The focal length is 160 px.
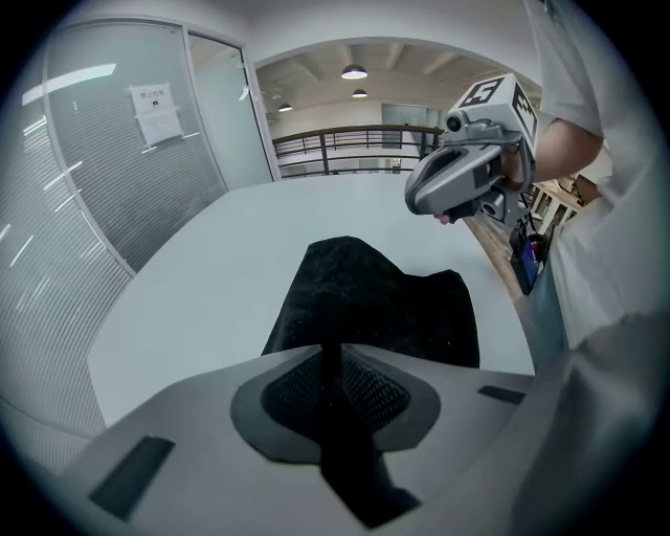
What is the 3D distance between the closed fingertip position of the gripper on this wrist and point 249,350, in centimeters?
12.9

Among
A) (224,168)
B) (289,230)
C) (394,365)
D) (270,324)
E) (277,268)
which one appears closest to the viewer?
(394,365)

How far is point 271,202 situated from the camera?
0.458 metres

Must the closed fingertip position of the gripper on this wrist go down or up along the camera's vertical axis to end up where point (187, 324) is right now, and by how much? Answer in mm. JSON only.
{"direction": "down", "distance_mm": 38}

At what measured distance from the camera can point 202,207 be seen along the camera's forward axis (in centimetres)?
91.7

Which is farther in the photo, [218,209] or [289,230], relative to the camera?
[218,209]

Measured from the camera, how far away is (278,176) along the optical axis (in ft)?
6.011

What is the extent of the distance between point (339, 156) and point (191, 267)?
2.260 m

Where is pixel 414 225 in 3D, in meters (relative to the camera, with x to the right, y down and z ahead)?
(0.171, -0.086, 0.291)

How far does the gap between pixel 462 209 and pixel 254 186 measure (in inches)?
30.57

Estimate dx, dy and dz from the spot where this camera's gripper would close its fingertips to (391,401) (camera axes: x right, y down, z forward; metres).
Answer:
(0.021, 0.010, -0.052)

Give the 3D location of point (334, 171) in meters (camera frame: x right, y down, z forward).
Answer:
(0.064, -1.333, 1.958)

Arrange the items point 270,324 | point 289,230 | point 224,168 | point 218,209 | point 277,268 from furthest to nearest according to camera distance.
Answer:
1. point 224,168
2. point 218,209
3. point 289,230
4. point 277,268
5. point 270,324

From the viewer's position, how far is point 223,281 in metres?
0.251

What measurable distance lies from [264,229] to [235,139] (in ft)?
4.898

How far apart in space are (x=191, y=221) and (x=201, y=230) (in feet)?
0.605

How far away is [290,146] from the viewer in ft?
6.192

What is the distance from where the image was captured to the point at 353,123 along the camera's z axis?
9.953ft

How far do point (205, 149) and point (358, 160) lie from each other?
181.7cm

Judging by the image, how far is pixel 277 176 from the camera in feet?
5.983

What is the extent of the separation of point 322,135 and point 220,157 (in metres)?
1.244

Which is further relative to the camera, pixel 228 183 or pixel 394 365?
pixel 228 183

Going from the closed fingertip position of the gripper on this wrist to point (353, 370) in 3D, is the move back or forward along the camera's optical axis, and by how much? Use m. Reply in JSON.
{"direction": "back", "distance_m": 0.020}

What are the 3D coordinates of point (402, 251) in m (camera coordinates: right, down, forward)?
(0.120, -0.027, 0.246)

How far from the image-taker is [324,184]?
0.508 meters

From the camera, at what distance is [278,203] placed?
44.5 cm

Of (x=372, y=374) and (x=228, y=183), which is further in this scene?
(x=228, y=183)
